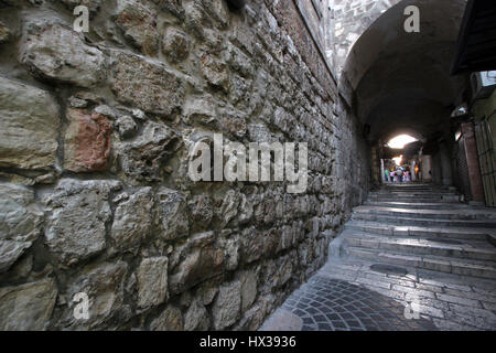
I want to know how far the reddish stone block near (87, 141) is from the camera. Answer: 105.3cm
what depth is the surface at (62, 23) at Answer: 100.9cm
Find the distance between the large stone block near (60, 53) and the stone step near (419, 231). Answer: 514.8cm
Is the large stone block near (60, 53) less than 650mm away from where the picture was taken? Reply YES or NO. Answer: NO
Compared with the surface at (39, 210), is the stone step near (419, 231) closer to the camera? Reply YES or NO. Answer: NO
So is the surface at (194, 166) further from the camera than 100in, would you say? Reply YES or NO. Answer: NO
